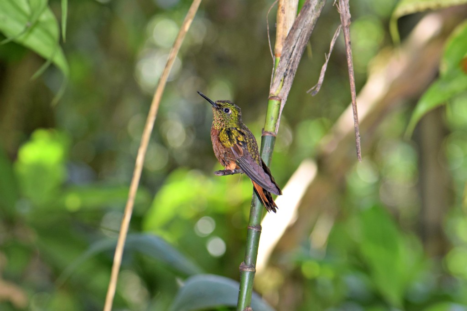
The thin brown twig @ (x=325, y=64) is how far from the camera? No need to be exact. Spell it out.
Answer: four hundred twenty-eight millimetres
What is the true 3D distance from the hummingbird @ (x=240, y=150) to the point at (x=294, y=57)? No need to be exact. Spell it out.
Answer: sixty-six millimetres
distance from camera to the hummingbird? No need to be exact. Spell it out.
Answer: four hundred twenty millimetres
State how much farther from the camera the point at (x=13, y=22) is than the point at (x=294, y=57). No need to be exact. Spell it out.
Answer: one hundred thirty-nine millimetres
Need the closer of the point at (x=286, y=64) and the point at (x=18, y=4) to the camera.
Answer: the point at (x=286, y=64)
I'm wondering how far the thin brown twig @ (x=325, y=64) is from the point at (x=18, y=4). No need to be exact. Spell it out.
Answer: two hundred seventy-three millimetres
